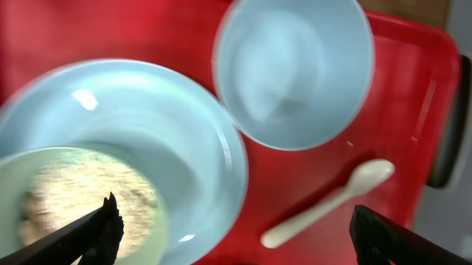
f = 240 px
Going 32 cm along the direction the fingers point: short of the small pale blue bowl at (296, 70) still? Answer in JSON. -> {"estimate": false}
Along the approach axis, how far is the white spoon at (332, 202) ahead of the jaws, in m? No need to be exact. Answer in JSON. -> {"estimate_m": 0.13}
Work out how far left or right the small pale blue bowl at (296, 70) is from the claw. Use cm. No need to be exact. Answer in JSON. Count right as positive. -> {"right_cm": 5}
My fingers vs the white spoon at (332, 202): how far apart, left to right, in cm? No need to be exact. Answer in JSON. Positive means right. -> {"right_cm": 10}
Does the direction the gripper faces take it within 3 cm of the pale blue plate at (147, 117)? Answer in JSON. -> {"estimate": false}
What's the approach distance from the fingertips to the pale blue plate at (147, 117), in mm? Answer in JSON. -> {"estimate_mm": 110}
